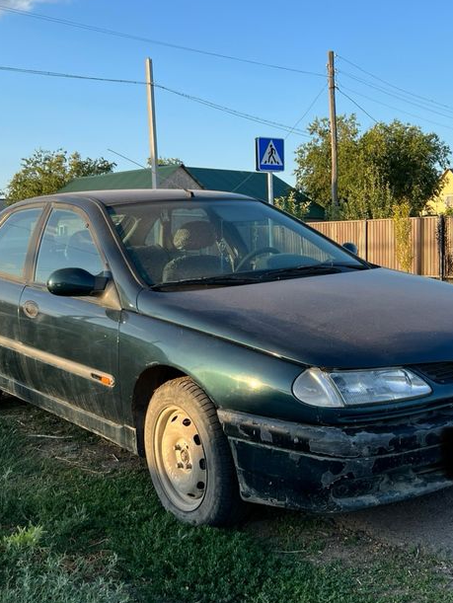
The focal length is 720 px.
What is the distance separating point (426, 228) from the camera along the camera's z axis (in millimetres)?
17715

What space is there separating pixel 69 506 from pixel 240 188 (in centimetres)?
3690

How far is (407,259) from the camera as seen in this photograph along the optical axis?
17.9 meters

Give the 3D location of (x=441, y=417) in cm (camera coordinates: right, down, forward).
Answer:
(81, 44, 270)

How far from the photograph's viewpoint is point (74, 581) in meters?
2.60

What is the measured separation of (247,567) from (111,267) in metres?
1.68

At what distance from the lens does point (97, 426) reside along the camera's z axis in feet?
12.3

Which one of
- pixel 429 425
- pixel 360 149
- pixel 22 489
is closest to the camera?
pixel 429 425

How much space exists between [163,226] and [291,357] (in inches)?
61.6

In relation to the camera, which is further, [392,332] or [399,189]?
[399,189]

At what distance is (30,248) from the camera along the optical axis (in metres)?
4.56

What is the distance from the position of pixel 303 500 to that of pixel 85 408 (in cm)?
151

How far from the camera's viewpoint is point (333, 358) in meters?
2.70

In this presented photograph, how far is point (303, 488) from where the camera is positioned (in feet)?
8.79

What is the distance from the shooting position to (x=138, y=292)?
11.3 ft

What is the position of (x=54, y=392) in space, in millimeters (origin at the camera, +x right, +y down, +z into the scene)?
(-959, 505, 4080)

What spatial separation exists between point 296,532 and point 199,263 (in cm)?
145

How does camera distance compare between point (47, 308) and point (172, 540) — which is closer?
point (172, 540)

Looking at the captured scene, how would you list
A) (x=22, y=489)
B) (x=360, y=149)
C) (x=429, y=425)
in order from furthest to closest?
(x=360, y=149) > (x=22, y=489) > (x=429, y=425)

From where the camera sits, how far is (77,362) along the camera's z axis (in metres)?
3.78

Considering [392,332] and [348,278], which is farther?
[348,278]

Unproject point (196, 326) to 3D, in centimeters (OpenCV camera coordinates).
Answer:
(-13, 10, 308)

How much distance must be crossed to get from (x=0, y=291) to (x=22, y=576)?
7.93 ft
